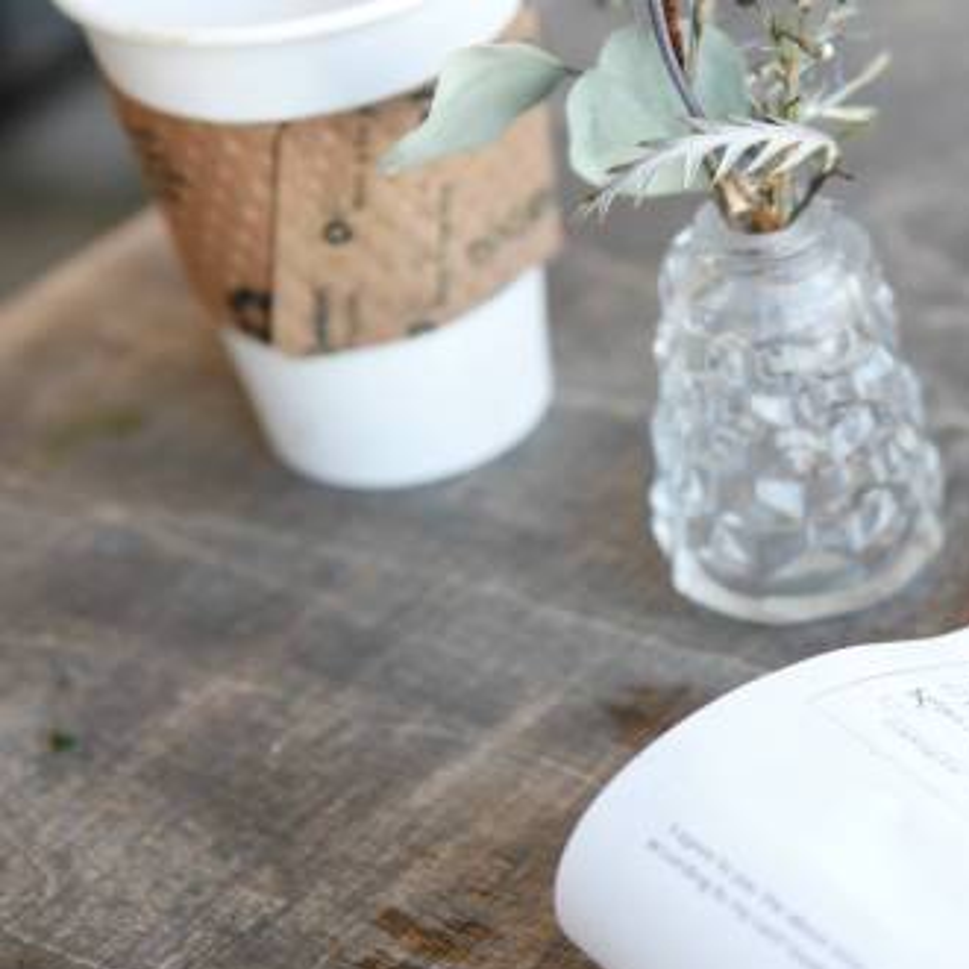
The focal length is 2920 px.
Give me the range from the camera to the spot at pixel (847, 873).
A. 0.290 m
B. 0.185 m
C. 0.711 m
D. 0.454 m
D.
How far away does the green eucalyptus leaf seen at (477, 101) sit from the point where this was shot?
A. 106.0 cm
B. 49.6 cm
B.
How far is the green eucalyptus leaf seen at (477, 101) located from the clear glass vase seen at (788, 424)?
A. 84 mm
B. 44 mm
A.
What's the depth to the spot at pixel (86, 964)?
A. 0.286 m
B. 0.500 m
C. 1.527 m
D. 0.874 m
B.
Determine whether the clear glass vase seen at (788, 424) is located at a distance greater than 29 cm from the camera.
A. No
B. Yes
B.
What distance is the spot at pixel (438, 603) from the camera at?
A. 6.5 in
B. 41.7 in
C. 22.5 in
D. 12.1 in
C.
